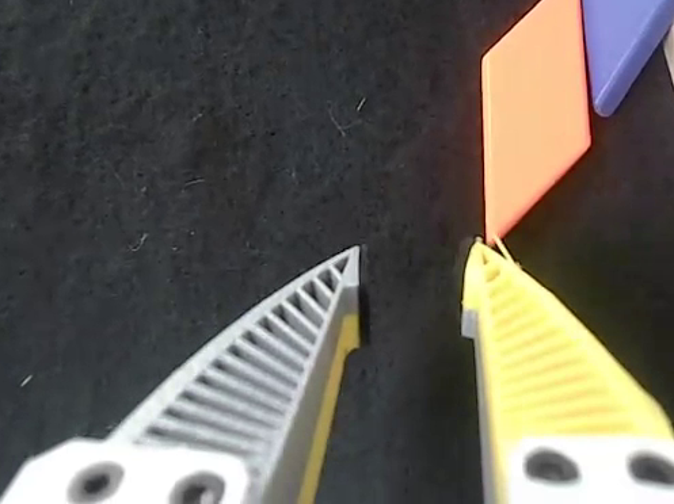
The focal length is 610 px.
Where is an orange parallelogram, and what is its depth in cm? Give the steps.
Pixel: (536, 94)
Opposite edges: (483, 107), (587, 106)
Apparent span = sqrt((587 - 483)**2 + (107 - 106)**2) = 104 px
Actual span ~ 2.6 cm
Depth = focal length * actual span / apparent span = 610 * 2.6 / 104 = 15.2 cm
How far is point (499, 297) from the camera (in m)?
0.116
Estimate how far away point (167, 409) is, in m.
0.090
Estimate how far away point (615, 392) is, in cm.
9.1
